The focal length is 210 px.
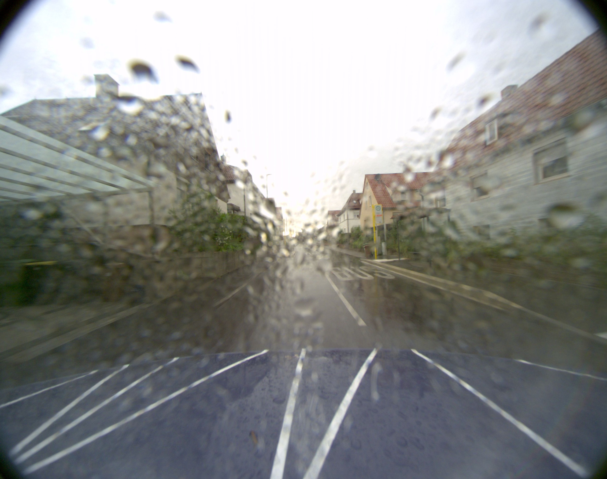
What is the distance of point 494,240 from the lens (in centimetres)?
960

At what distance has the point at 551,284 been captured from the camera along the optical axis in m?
5.66

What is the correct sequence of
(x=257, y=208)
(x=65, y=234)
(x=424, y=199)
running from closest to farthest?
(x=65, y=234), (x=424, y=199), (x=257, y=208)

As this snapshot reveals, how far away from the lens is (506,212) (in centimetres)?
897

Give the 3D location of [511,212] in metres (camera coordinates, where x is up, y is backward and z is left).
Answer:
(1.21, -8.77, -8.50)

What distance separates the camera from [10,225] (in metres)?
6.49

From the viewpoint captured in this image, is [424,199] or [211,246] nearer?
[211,246]

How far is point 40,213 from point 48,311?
4453 mm

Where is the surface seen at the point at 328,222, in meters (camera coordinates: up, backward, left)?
(6.71, -73.28, -8.27)

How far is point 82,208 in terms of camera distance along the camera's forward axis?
8.16 meters

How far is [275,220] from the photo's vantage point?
45.2m

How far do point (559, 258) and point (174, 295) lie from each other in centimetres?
1050

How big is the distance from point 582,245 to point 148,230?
13.5 m

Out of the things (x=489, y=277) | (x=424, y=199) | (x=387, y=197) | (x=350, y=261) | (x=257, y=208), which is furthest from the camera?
(x=350, y=261)

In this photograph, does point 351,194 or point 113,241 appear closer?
point 113,241

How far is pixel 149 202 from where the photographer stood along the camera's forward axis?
8.08 m

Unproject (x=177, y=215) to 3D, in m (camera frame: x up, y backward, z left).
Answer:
(1.10, -8.79, 5.24)

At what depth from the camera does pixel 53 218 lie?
7582mm

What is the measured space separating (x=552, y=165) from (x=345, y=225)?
118 feet

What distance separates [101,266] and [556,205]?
13843mm

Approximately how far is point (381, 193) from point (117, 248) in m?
23.7

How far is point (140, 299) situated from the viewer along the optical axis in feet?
16.1

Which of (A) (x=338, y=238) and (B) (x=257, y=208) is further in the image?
(A) (x=338, y=238)
